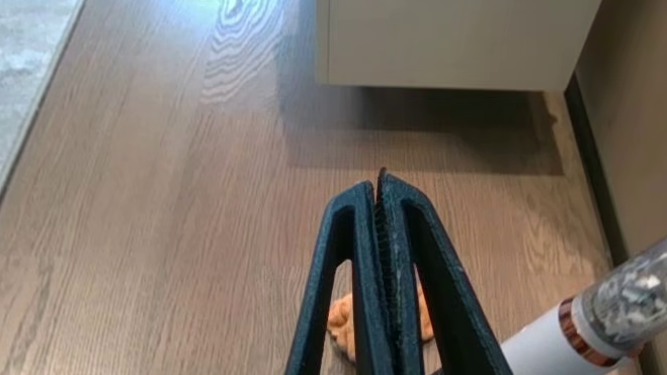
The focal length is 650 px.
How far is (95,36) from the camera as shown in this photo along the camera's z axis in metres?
1.231

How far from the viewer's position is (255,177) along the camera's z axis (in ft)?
3.367

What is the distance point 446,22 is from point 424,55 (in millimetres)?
61

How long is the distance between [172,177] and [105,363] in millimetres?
321

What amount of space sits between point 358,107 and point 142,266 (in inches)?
18.30

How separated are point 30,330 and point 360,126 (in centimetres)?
60.1

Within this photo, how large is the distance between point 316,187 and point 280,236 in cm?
11.0

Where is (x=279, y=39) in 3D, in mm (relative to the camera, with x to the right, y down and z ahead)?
(-109, -280, 1248)

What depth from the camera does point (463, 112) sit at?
3.755ft

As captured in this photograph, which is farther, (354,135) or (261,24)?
(261,24)

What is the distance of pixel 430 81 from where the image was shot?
1000 mm

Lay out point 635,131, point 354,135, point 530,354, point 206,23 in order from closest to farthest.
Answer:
point 530,354
point 635,131
point 354,135
point 206,23

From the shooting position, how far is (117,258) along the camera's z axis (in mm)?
915

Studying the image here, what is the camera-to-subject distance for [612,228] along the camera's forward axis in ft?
3.103

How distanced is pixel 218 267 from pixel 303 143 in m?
0.275

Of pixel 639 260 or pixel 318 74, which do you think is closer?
pixel 639 260

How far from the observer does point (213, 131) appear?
3.567 feet

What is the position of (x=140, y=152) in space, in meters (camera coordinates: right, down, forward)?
(-0.320, -0.056, 1.049)

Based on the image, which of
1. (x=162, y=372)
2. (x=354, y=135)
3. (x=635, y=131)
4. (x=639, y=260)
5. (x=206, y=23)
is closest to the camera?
(x=639, y=260)

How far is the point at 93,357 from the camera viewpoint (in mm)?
817

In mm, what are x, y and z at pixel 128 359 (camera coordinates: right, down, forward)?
(-271, 224, 818)

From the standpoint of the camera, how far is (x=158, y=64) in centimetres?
119.0

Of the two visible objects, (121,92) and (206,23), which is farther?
(206,23)
